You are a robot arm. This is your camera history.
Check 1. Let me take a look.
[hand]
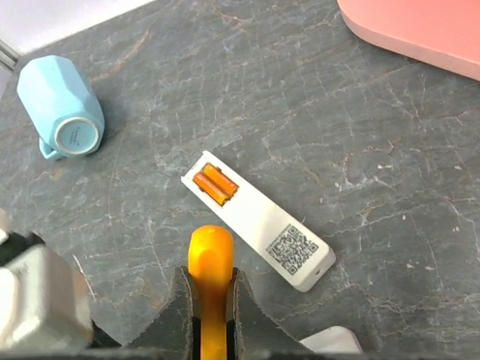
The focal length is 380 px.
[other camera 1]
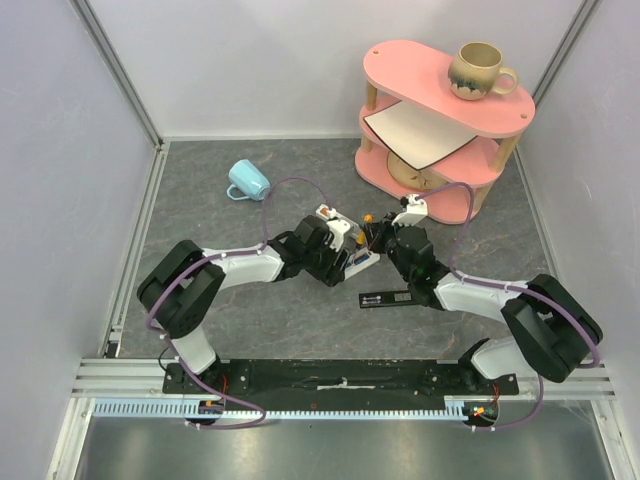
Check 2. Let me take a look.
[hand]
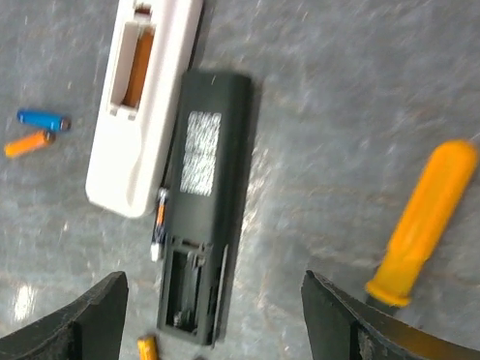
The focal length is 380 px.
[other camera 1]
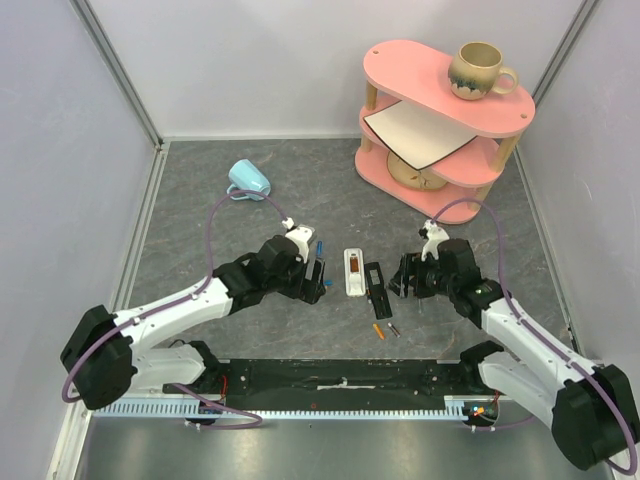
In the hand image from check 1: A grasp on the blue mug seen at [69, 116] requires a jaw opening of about 75 mm.
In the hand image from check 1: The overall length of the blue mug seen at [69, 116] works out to 123 mm.
